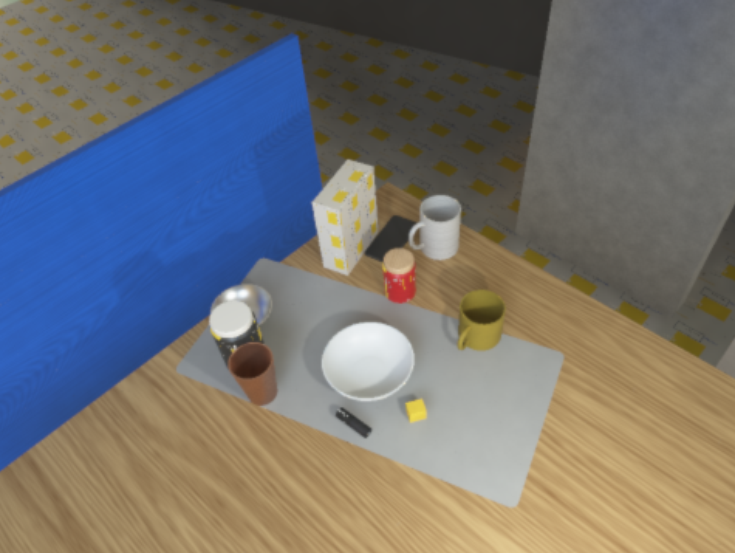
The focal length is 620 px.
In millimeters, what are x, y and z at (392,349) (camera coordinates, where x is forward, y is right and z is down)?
(1200, 48, 142)

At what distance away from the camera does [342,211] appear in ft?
4.02

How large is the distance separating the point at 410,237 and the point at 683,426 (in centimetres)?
62.8

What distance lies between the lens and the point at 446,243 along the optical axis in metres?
1.33

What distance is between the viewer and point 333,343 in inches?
46.87

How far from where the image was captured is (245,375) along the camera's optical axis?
1.15 m

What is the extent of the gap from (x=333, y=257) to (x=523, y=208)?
57.69 inches

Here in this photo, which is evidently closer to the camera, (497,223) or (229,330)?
(229,330)

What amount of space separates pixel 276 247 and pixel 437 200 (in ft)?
2.09

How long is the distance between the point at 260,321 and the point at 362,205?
32.3cm

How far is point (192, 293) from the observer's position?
1657 mm

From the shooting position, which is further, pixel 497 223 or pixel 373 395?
pixel 497 223

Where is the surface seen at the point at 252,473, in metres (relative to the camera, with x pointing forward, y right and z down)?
(1.067, -0.199, 0.341)

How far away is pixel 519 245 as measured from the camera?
8.726ft

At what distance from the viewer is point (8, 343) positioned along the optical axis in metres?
1.32

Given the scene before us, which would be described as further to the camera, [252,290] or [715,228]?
[715,228]

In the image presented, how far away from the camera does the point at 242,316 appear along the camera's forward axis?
1.12m
